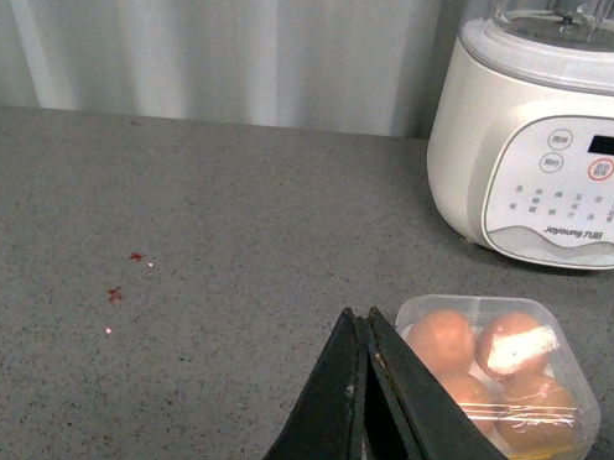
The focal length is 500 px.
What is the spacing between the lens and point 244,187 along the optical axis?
0.527 metres

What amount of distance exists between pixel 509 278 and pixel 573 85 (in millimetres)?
169

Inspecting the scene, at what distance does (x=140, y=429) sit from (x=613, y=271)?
41.8 centimetres

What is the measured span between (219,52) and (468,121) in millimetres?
347

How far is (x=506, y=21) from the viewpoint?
421 mm

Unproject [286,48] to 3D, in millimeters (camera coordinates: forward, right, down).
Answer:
(593, -24, -219)

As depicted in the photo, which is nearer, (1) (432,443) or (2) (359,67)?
(1) (432,443)

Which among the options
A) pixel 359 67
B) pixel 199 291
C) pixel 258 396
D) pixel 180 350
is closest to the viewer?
pixel 258 396

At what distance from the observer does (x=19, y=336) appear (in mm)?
340

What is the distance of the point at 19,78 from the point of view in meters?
0.653

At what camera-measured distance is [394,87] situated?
61.3 centimetres

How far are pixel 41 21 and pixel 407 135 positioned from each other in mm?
480

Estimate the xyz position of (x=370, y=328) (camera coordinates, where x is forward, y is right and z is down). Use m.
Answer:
(0.090, 0.012, 0.018)

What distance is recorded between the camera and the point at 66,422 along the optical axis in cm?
29.1

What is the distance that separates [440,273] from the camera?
42.8cm

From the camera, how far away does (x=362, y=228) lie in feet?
1.567

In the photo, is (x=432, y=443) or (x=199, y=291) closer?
(x=432, y=443)

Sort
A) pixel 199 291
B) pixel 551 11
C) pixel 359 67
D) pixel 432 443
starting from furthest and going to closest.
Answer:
pixel 359 67 → pixel 551 11 → pixel 199 291 → pixel 432 443

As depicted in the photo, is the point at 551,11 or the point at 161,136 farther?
the point at 161,136

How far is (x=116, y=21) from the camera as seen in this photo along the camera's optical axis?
1.959ft

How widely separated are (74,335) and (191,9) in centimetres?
41.5

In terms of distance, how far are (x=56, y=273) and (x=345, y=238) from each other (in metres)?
0.248

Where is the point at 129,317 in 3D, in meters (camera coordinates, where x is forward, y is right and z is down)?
(0.361, -0.130, 0.064)
